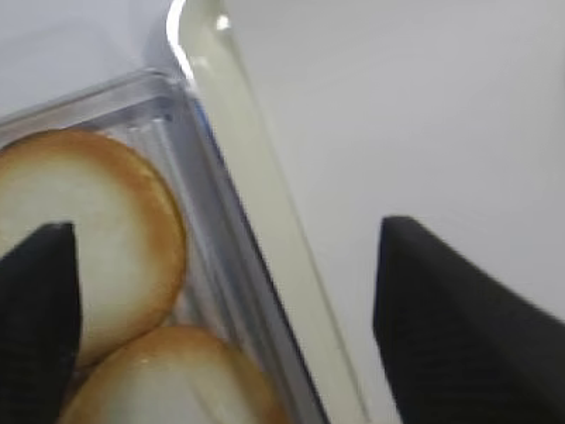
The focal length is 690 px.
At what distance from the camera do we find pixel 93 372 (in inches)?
10.11

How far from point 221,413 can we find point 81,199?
9.6cm

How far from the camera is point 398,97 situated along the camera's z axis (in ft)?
0.947

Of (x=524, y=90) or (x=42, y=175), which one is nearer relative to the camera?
(x=42, y=175)

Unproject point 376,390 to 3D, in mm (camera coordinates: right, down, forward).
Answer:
(39, 74, 304)

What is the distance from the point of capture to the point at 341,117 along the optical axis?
0.943 ft

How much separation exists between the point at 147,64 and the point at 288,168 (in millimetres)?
73

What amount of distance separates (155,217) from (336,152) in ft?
0.261

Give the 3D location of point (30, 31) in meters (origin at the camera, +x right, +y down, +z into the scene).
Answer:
(-0.104, -0.074, 0.273)

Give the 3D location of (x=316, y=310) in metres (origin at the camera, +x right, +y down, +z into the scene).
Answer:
(0.014, 0.041, 0.296)

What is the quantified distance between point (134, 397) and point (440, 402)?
176mm

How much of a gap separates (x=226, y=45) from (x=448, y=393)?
0.692ft

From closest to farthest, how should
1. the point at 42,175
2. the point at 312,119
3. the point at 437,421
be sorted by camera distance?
1. the point at 437,421
2. the point at 42,175
3. the point at 312,119

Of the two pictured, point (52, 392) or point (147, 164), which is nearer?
point (52, 392)

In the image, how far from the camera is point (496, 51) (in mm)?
289

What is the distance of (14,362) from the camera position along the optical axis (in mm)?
91

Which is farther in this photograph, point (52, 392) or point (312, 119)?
point (312, 119)

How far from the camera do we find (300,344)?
293 millimetres

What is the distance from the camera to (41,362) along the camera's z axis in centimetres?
10.2

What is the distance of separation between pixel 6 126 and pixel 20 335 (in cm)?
20.9

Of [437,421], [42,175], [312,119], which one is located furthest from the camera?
[312,119]

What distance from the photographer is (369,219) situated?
0.296m

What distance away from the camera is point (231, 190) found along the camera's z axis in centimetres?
28.7
